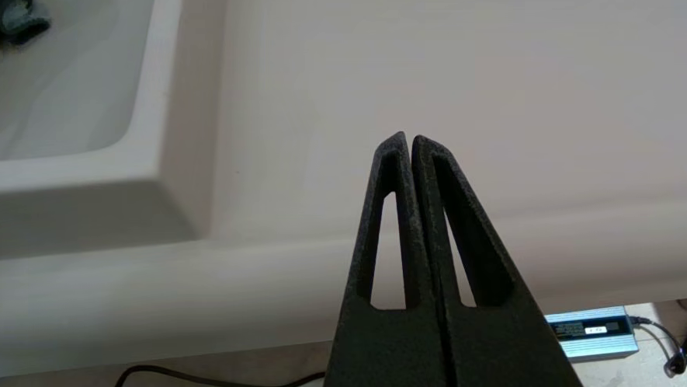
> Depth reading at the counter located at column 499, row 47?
294 millimetres
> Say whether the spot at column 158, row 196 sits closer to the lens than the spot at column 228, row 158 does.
Yes
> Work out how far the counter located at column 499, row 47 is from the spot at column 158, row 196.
211 millimetres
